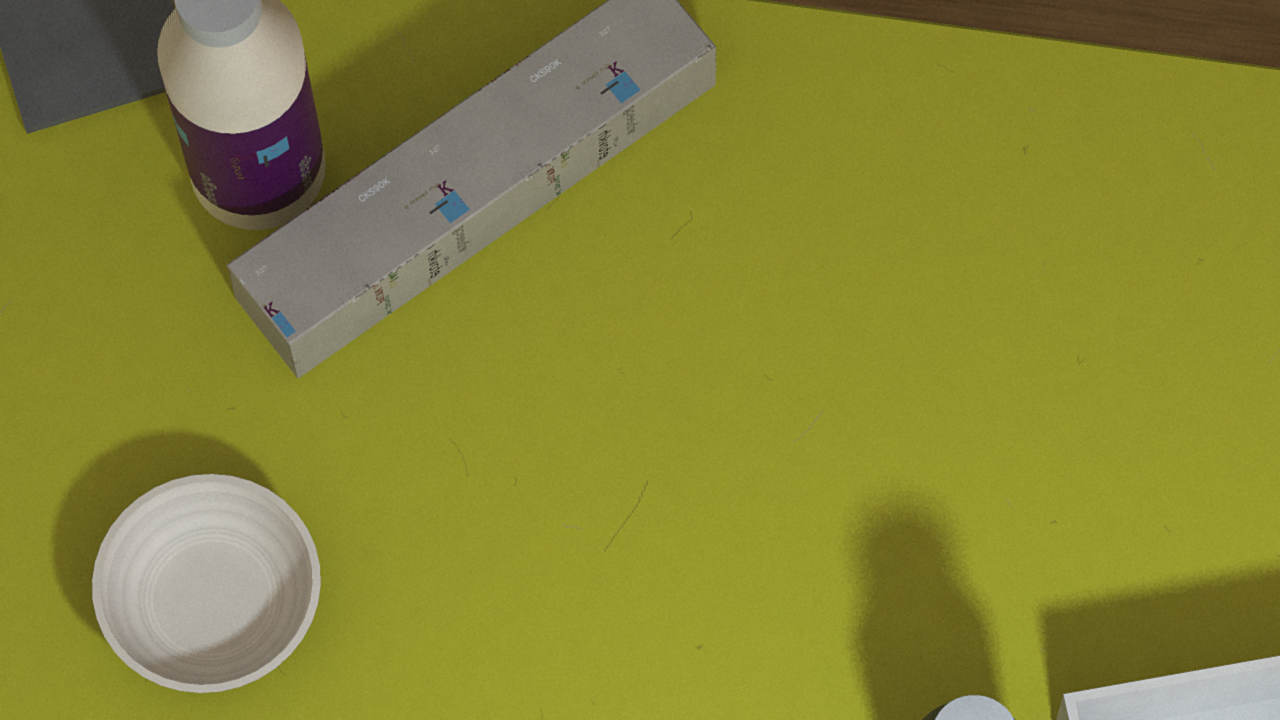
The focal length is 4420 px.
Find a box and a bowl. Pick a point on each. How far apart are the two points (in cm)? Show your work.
Box: pixel (471, 176), depth ~ 166.3 cm
Bowl: pixel (206, 583), depth ~ 164.4 cm
Difference in the image plane ~ 18.1 cm
Depth difference = 166.3 - 164.4 = 1.9 cm
Total distance = sqrt(difference in the image plane**2 + depth difference**2) = sqrt(18.1**2 + 1.9**2) = 18.2 cm
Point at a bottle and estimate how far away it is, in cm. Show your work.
Location: (243, 109)
Edge pixels: (175, 123), (312, 96)
Size in the image = sqrt((312 - 175)**2 + (123 - 96)**2) = 140 px
Actual size ~ 5.1 cm
Distance from the camera = focal length * actual size / size in the image = 4420 * 5.1 / 140 = 161.0 cm
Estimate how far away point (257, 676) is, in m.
1.612
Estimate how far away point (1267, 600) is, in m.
1.642
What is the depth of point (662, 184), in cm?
170.2
